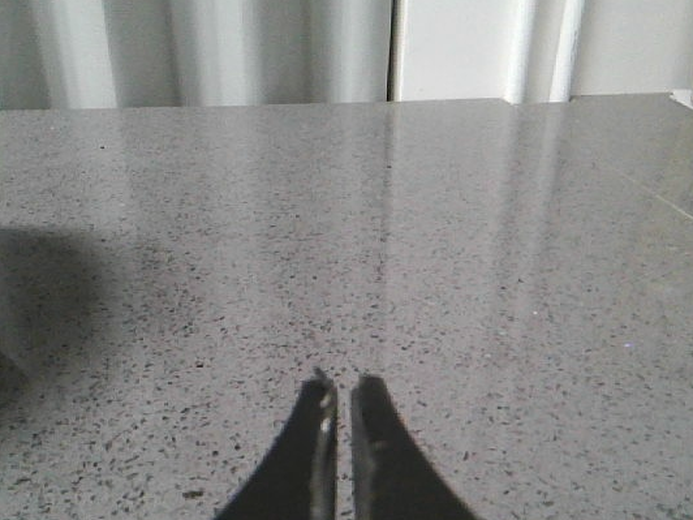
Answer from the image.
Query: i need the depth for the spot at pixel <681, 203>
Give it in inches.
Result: ~16.5in
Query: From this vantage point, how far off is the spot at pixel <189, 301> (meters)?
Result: ~0.300m
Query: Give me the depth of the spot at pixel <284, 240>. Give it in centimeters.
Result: ~36.1cm
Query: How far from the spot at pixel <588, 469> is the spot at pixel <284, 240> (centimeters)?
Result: ~20.4cm
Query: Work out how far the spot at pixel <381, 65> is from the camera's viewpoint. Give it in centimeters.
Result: ~64.6cm
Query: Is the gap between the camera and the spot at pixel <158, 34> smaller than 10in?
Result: no
